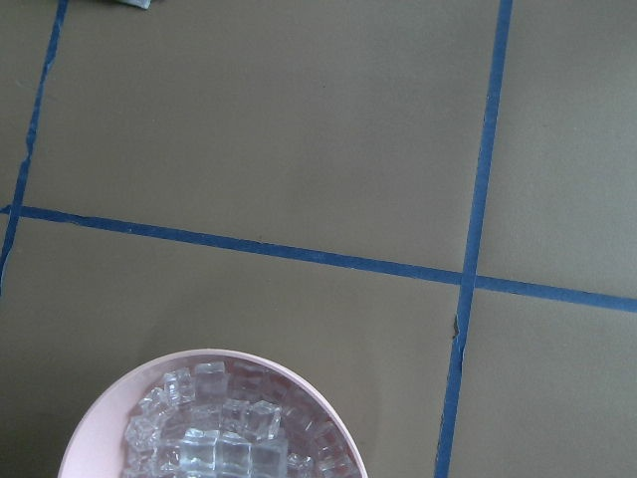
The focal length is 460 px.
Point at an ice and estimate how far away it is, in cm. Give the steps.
Position in the image: (233, 448)
Edges: (217, 455), (250, 455)
Span in the image = 250 - 217 = 33 px
True span: about 2.3 cm
Distance from the camera = focal length * true span / span in the image = 460 * 2.3 / 33 = 32.1 cm
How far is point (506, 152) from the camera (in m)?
0.38
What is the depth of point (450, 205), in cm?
37.6
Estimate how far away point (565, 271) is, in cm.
36.1
